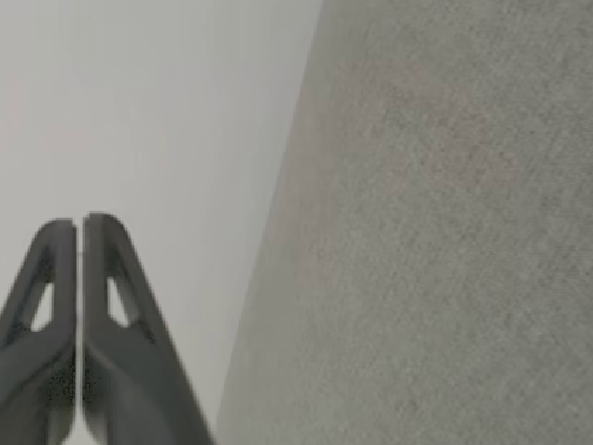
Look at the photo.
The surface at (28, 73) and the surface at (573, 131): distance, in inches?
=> The distance is about 16.1 in.
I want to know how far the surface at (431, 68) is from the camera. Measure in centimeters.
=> Maybe 27.7 cm.
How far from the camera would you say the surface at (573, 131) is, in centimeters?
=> 21.2 cm, roughly.
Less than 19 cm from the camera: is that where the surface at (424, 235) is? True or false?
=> false
